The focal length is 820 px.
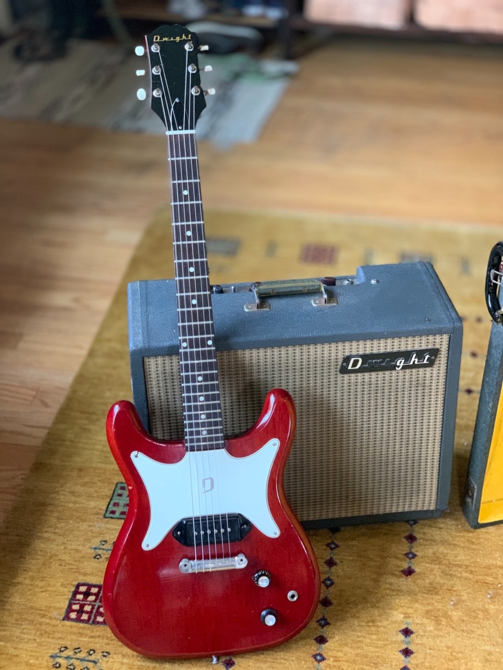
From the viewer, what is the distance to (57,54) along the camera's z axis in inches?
139

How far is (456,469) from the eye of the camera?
5.41ft

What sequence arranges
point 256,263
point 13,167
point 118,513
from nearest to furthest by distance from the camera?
point 118,513, point 256,263, point 13,167

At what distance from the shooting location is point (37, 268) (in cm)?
228

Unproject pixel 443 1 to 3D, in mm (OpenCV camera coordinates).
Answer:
(775, -1345, 3297)

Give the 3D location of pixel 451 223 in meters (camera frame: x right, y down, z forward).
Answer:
(0.60, -0.33, 2.44)

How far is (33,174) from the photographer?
272 cm

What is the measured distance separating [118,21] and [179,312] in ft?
9.37

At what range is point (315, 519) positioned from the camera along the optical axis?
59.1 inches

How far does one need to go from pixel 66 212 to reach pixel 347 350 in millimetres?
1476

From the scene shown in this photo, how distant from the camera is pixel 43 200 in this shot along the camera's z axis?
2588mm

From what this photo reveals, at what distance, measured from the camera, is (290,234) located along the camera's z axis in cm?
239

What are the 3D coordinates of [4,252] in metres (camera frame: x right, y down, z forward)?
(-0.71, -0.24, 2.34)

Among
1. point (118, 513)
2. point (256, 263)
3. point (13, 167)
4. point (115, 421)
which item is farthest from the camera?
point (13, 167)

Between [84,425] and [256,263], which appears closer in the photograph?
[84,425]

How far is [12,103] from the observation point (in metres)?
3.14

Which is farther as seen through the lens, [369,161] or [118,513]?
[369,161]

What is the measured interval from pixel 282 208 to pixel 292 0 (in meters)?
1.35

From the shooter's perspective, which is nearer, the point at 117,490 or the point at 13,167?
the point at 117,490

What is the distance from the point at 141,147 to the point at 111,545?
1.75 m

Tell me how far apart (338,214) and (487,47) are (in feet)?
5.71

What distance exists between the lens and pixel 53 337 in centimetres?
202

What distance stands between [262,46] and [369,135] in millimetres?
1020
